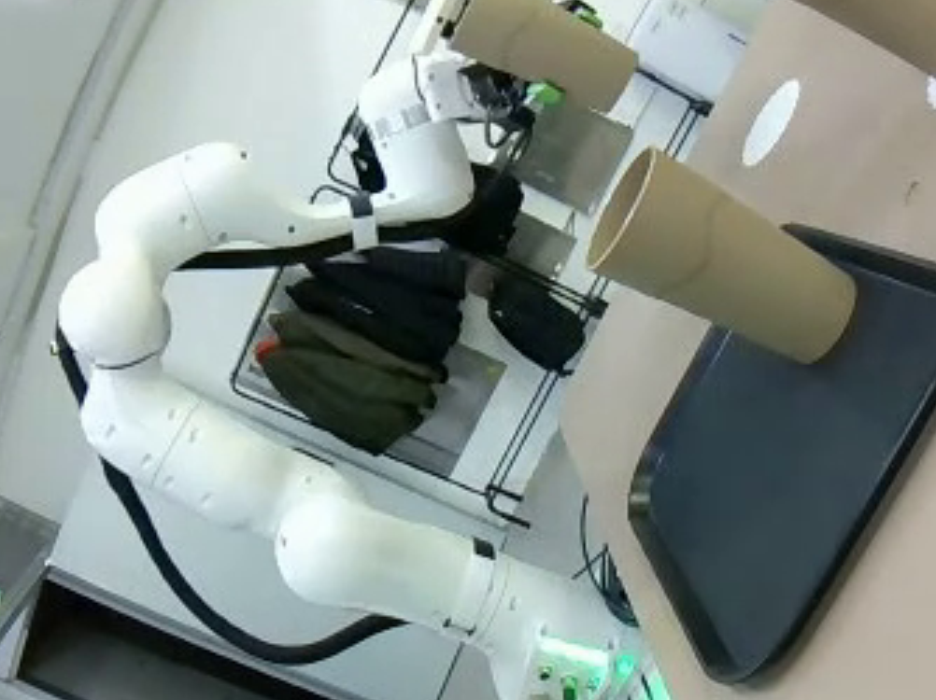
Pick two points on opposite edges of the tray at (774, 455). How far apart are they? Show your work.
Real span: about 26.6 cm
Edges: (680, 619), (892, 253)
Apparent span = sqrt((892 - 680)^2 + (619 - 253)^2) = 423 px
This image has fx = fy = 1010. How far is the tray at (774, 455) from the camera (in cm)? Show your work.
Distance from the camera = focal length * real span / apparent span = 1010 * 26.6 / 423 = 63.5 cm
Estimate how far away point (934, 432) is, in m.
0.489
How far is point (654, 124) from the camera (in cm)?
423.3
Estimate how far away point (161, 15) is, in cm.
373.6
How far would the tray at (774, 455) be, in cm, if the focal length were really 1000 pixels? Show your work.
Distance from the camera = focal length * real span / apparent span = 1000 * 26.6 / 423 = 62.9 cm
